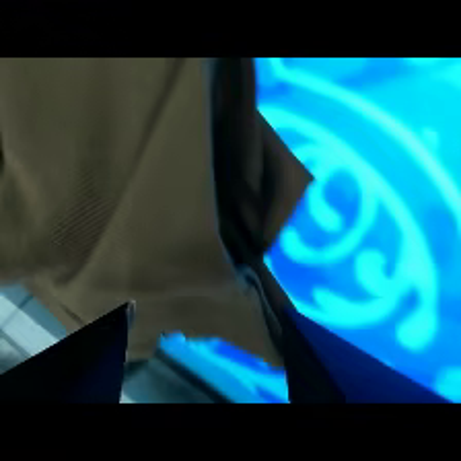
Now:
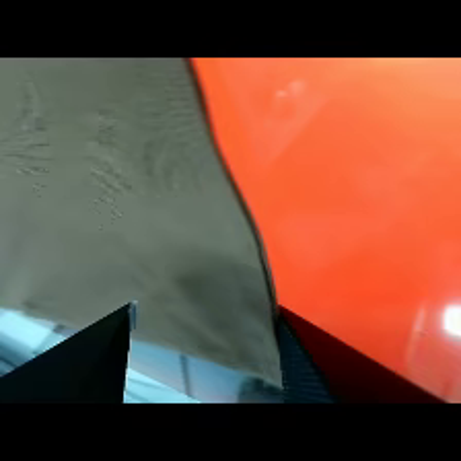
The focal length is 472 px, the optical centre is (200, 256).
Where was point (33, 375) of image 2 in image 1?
on the gripper
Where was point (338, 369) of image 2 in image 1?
on the gripper
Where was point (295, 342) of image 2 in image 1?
on the gripper
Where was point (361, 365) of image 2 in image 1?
on the gripper
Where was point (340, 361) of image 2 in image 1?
on the gripper
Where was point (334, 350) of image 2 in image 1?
on the gripper
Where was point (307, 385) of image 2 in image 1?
on the gripper
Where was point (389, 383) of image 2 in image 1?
on the gripper
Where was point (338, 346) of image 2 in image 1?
on the gripper
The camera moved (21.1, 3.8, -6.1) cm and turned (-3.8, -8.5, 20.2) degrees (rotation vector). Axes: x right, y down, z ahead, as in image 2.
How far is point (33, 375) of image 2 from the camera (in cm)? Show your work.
In image 1: it moves with the camera, so can't triangulate
Depth by eye: about 12.4 cm
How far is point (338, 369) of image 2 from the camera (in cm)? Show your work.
In image 1: it moves with the camera, so can't triangulate
Depth by eye: about 10.8 cm
